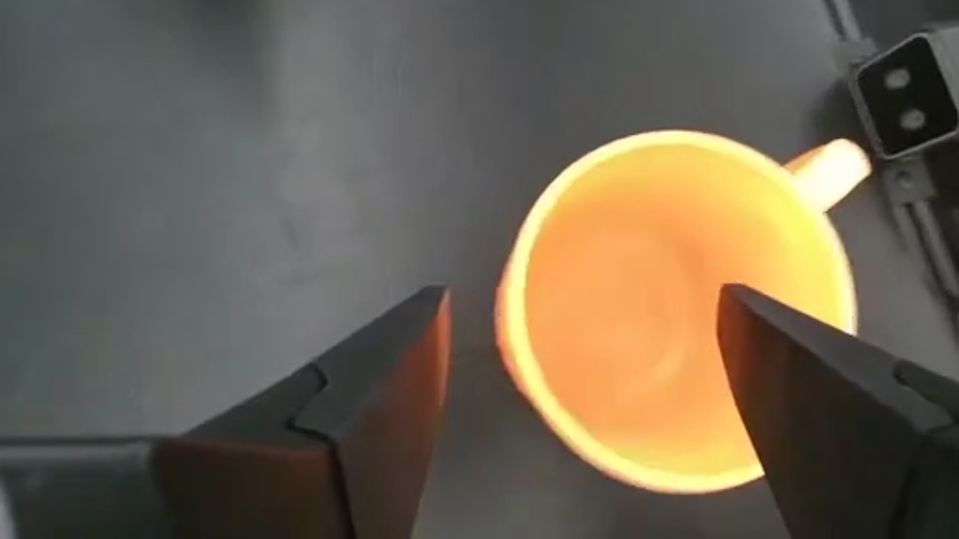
If you slide a card upward over the picture from the bottom, which of the orange cup or the handle disappears later?

the handle

Is the gripper's right side, from the camera's view, the side facing the handle?

yes

Of the left or right border of the picture, which does the handle sit nearer to?

right

After applying np.flipud to the image, which would appear lower, the handle or the orange cup?

the handle

